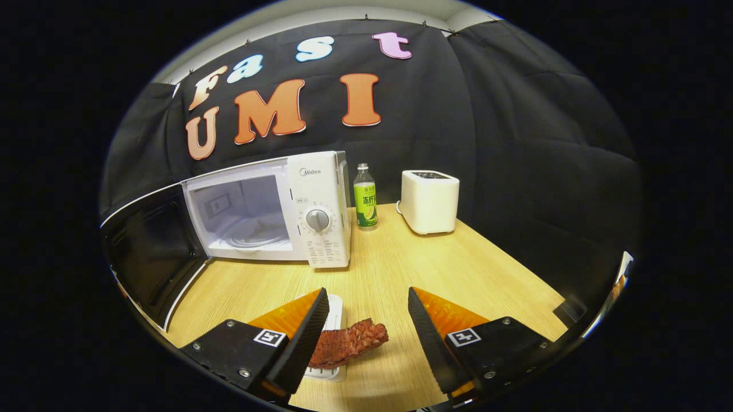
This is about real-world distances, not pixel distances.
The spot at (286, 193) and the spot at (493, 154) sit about 77.8 cm from each other.
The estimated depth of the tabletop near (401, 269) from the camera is 33.9 cm.
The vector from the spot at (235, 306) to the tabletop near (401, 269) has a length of 33.9 cm.
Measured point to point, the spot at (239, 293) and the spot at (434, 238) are 48.0 cm apart.
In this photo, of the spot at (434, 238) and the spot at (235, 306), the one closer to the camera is the spot at (235, 306).
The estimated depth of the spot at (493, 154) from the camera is 60.5 cm.
